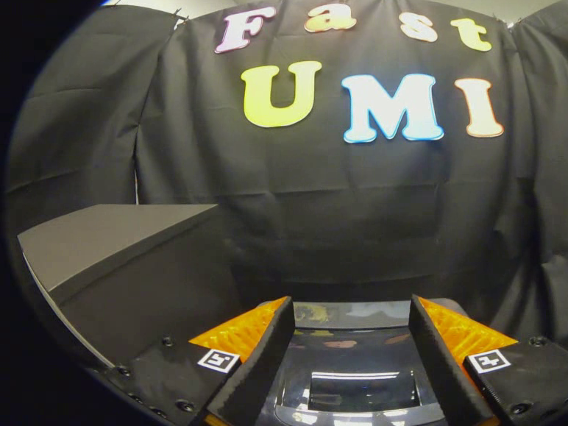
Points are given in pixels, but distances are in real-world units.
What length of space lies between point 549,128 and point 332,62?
0.915 meters

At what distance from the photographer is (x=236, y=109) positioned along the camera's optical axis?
0.884m

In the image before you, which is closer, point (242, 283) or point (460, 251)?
point (460, 251)

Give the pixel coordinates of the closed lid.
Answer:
(355, 381)

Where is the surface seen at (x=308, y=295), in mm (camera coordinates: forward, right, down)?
(928, 83, 382)

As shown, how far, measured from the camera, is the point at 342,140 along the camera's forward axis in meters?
0.795

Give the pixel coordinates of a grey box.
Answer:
(124, 263)

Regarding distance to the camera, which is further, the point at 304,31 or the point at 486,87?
the point at 304,31

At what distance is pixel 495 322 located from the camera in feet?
2.226

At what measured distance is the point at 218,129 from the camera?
900 millimetres

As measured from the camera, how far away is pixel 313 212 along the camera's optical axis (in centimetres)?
86.3

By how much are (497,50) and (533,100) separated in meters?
0.345

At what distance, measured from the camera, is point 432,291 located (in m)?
0.782

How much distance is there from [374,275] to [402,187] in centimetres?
39.3

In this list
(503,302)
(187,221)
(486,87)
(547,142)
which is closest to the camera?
(187,221)

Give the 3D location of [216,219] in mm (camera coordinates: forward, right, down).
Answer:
(390, -113, 13)

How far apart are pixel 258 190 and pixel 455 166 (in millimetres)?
735

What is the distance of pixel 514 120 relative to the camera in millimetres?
541

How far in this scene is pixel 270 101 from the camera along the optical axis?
2.807 ft
